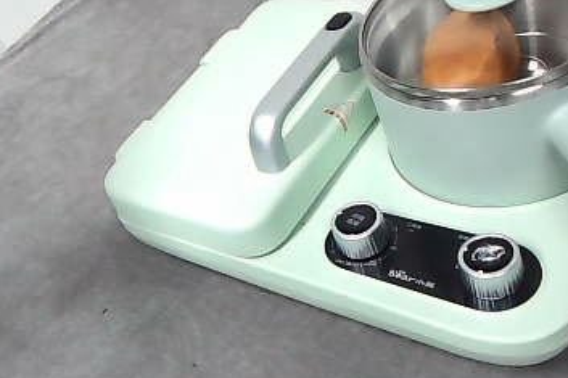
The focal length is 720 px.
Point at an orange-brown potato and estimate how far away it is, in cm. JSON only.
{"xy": [470, 50], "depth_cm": 42.5}
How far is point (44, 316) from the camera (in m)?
0.61
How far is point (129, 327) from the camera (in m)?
0.57
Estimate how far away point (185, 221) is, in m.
0.51
